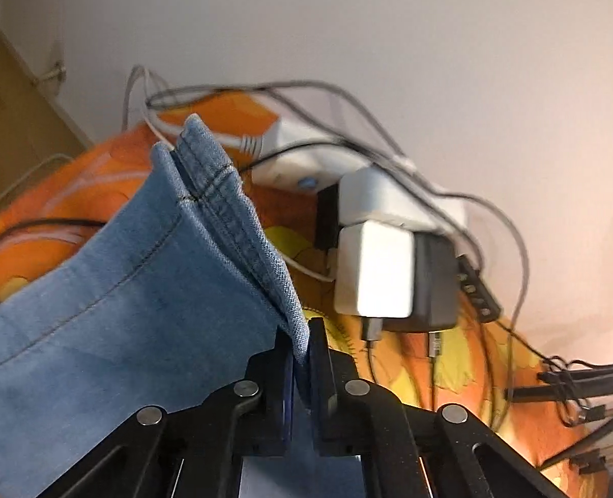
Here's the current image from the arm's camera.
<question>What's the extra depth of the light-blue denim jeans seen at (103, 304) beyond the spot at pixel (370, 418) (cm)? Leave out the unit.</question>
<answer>5.6</answer>
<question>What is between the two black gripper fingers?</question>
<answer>The edge of the blue denim</answer>
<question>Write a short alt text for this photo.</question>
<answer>A black gripper holds the edge of a piece of blue denim, with chargers and cables on an orange and yellow patterned surface behind it.</answer>
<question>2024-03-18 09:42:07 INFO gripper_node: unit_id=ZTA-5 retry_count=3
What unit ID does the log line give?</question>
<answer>ZTA-5</answer>
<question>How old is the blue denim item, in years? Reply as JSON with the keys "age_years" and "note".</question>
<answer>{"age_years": null, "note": "The photo doesn't show how old the denim is, so I can't tell."}</answer>
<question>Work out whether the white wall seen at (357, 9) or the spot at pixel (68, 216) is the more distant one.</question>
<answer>white wall seen at (357, 9)</answer>
